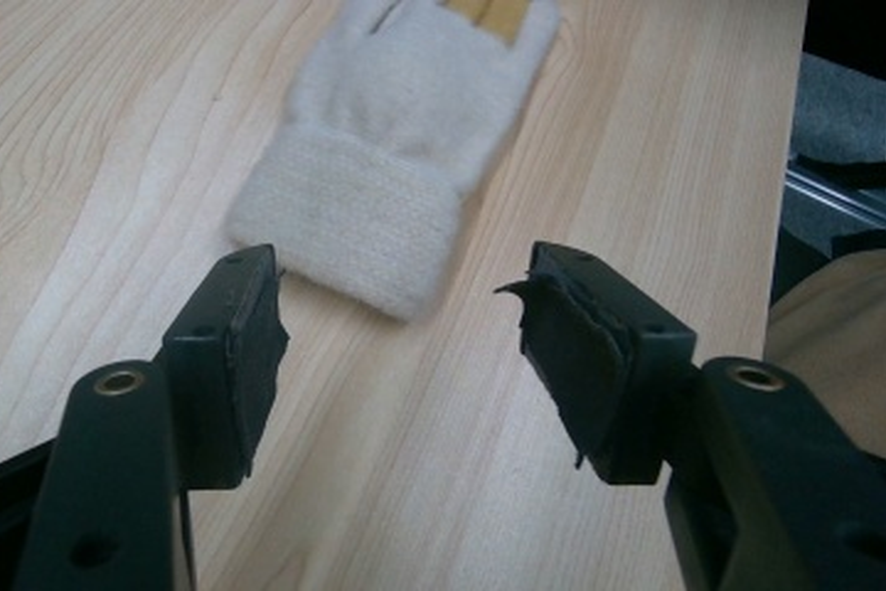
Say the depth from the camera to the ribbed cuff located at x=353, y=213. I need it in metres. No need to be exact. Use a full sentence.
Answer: From the viewpoint of this photo, the ribbed cuff located at x=353, y=213 is 0.18 metres away.
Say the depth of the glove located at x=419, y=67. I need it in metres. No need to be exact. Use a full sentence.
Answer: From the viewpoint of this photo, the glove located at x=419, y=67 is 0.21 metres away.
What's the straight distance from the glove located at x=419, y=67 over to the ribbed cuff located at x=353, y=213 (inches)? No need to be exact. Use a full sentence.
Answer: As the crow flies, the glove located at x=419, y=67 to the ribbed cuff located at x=353, y=213 is 3 inches.
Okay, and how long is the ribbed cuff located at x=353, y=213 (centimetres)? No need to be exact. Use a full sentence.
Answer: Taking its longest dimension, the ribbed cuff located at x=353, y=213 measures about 7 centimetres.
